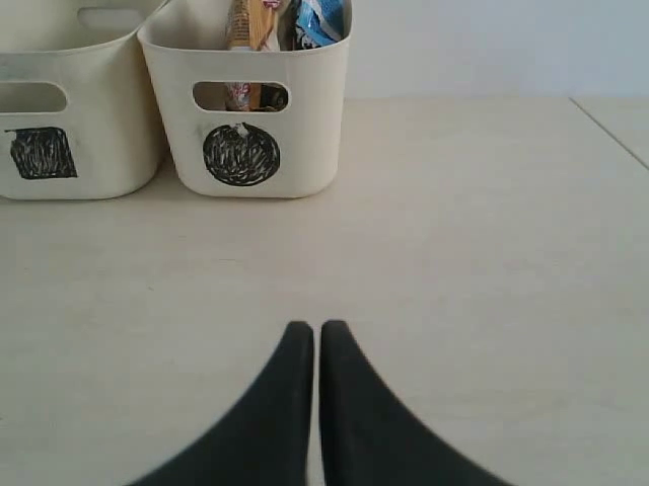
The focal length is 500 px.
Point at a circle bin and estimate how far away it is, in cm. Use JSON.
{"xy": [309, 120], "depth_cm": 42.2}
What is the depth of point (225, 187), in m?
0.463
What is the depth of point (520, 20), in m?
0.621
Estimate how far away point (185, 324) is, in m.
0.348
